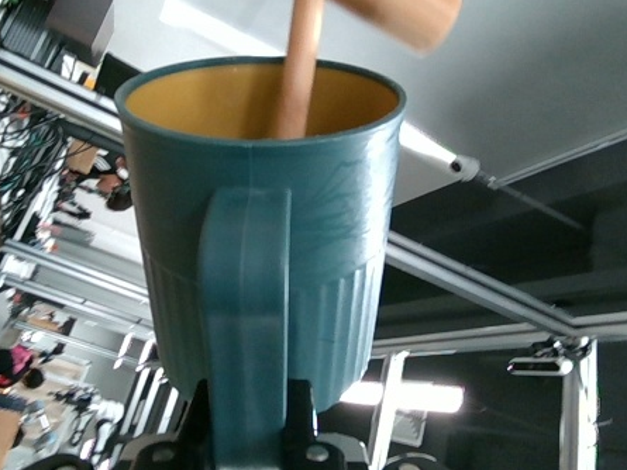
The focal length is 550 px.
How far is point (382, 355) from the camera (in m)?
1.651
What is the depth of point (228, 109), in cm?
17.6
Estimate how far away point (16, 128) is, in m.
1.129
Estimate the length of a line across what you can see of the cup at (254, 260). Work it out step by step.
Actual size ~ 6.3 cm
Endpoints: (147, 279), (384, 239)
Apparent size = sqrt((384 - 147)**2 + (279 - 239)**2) = 240 px
